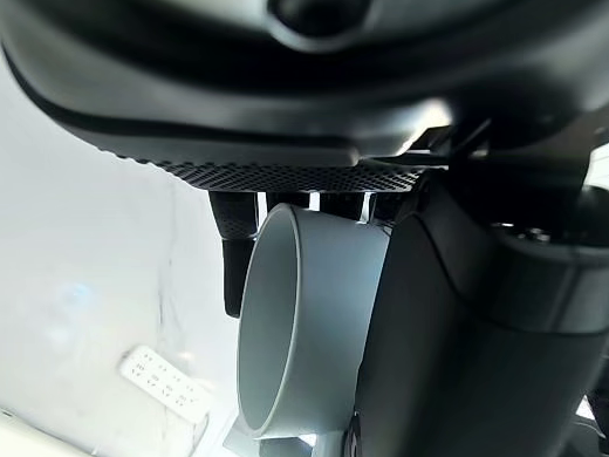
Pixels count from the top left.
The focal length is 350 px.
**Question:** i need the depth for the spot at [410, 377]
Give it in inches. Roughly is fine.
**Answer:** roughly 3 in

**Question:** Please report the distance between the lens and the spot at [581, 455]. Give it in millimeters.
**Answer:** roughly 134 mm

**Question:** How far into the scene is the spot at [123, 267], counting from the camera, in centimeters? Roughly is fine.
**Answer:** roughly 61 cm

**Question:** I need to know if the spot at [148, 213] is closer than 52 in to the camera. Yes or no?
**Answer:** yes

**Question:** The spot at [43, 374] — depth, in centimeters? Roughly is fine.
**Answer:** roughly 54 cm

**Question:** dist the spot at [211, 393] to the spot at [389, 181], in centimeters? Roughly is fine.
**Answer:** roughly 73 cm

